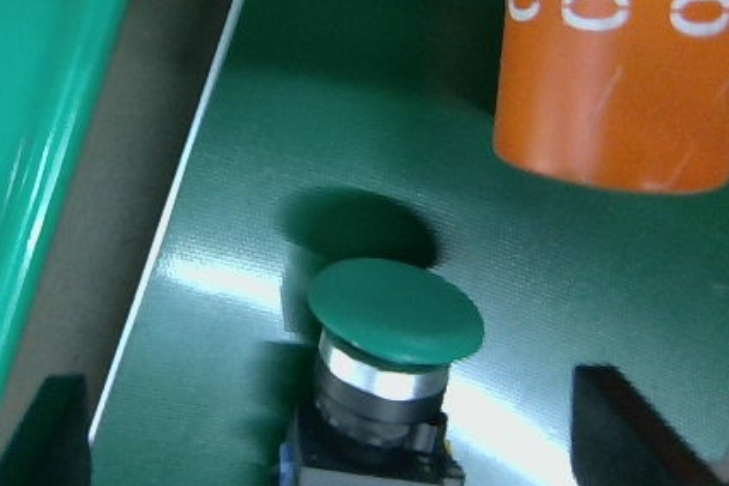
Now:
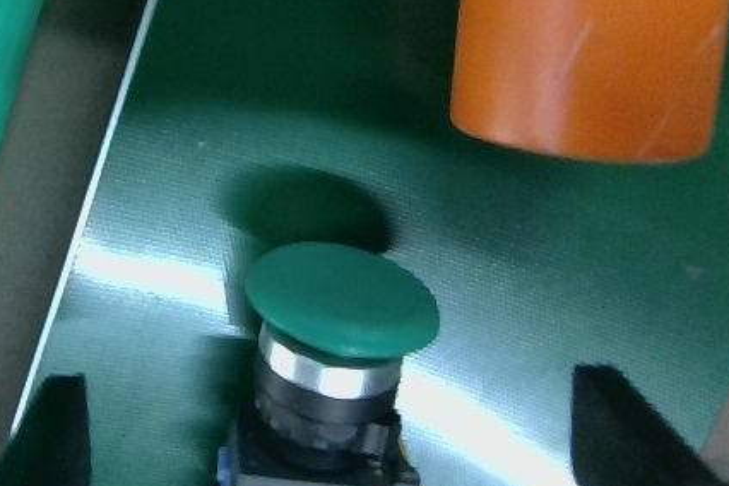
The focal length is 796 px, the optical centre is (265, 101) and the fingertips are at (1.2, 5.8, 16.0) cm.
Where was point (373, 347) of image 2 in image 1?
[424, 355]
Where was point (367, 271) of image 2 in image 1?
[417, 285]
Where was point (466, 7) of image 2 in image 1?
[508, 51]
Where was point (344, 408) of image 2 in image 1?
[398, 408]
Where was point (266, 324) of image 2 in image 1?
[325, 331]
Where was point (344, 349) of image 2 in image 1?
[397, 356]
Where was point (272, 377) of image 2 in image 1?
[332, 379]
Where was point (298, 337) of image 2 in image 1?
[355, 344]
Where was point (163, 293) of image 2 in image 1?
[231, 303]
